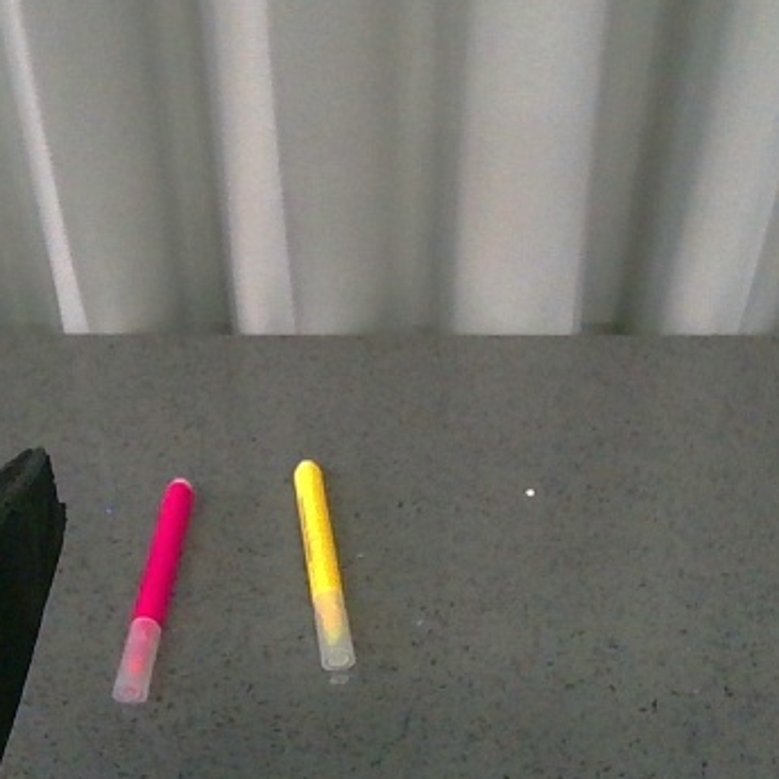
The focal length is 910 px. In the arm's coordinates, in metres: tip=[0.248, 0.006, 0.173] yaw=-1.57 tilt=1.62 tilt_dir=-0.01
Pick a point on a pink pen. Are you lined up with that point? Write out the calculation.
Pink pen: pixel (137, 669)
Where the gripper would land if lowered vertically: below the picture
Gap right in the picture ~ -0.107 m
Gap up in the picture ~ 0.200 m
Picture right, in the arm's axes = (cos(yaw), sin(yaw)) = (cos(-1.57), sin(-1.57)) = (0.001, -1.000)
Picture up, in the arm's axes = (-sin(yaw), cos(yaw)) = (1.000, 0.001)
Move = gap right * picture right + gap up * picture up = -0.107 * (0.001, -1.000) + 0.200 * (1.000, 0.001) = (0.200, 0.107) m
Target = tip + move = (0.248, 0.006) + (0.200, 0.107) = (0.448, 0.113) m
Distance to move = sqrt(0.200**2 + 0.107**2) = 0.227 m
Lined up (within 0.02 m)? 0.227 >= 0.02, so no
